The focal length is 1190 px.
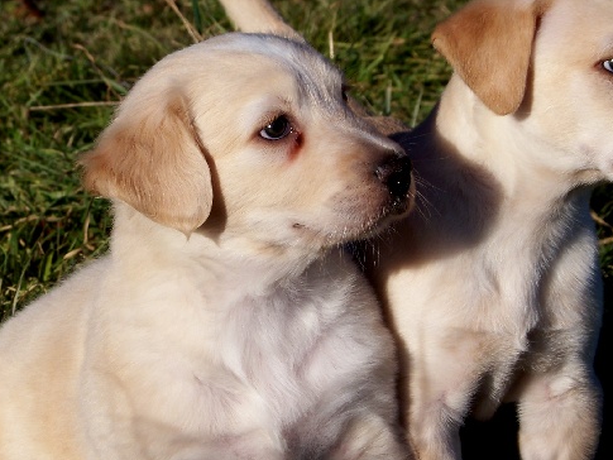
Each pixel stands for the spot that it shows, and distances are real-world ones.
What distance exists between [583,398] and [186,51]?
4.94 feet

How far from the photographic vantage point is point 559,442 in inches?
136

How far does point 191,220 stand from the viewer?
9.10 ft

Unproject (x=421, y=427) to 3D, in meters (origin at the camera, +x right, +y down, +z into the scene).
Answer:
(0.31, 0.54, 3.22)

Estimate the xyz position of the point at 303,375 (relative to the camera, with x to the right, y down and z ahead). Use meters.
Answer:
(-0.01, 0.38, 3.06)

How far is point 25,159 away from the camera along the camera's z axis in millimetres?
4915

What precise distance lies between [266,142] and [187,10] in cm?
359

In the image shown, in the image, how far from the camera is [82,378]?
324 cm

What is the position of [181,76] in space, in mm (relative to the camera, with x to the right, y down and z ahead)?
(-311, -382, 2955)

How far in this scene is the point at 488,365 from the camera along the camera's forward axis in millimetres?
3225

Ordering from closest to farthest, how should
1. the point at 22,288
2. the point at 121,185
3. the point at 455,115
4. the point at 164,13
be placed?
the point at 121,185 → the point at 455,115 → the point at 22,288 → the point at 164,13

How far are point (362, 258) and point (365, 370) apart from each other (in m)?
0.42

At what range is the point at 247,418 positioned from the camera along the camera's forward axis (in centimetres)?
300

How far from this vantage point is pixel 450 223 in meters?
3.26

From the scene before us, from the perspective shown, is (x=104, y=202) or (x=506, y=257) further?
(x=104, y=202)

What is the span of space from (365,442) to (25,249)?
1.97 meters

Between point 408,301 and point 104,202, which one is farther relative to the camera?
point 104,202

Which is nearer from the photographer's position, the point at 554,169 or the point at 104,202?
the point at 554,169

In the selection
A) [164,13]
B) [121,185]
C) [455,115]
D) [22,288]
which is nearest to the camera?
[121,185]

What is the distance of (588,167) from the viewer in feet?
10.3

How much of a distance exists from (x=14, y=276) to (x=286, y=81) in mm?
1962

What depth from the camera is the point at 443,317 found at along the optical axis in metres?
3.19

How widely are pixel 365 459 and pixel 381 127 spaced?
1.21 m
